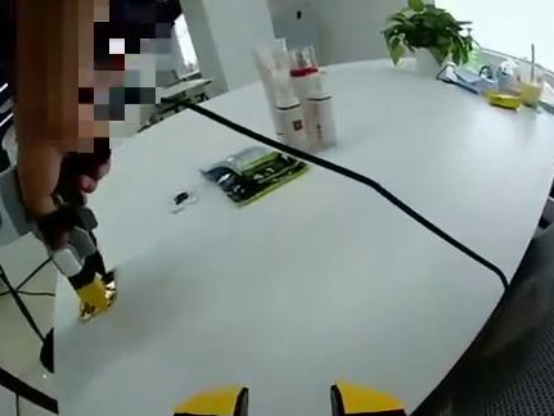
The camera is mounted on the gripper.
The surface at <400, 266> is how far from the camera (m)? around 0.211m
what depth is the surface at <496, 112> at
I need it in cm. around 51.4cm
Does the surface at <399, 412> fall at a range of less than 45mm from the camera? no
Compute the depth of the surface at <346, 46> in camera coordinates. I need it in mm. around 2614mm
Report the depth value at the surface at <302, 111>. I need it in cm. around 38.7cm
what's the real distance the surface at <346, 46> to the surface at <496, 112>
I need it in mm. around 2628mm
